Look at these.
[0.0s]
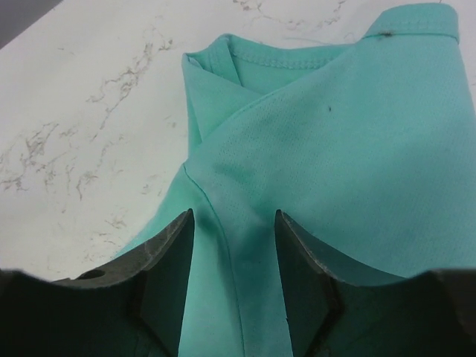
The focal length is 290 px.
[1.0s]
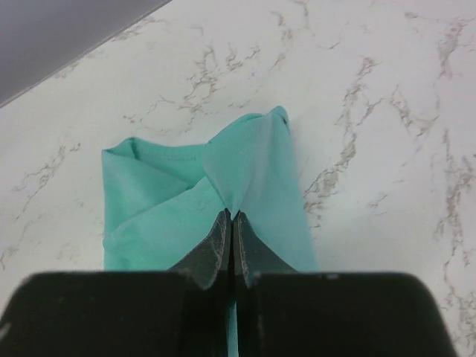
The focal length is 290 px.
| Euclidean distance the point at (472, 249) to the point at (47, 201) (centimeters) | 37.1 |
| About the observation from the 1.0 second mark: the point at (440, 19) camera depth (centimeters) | 29.1 |
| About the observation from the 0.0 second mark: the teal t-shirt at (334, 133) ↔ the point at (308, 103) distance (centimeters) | 2.1 |
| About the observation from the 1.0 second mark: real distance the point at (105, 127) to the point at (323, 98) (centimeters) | 21.3 |
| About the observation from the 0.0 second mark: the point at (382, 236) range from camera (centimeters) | 14.2 |
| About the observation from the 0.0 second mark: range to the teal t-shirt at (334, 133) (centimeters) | 14.9 |
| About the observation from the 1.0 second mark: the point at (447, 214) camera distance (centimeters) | 24.1 |
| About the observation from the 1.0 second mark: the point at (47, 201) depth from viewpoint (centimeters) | 26.8 |
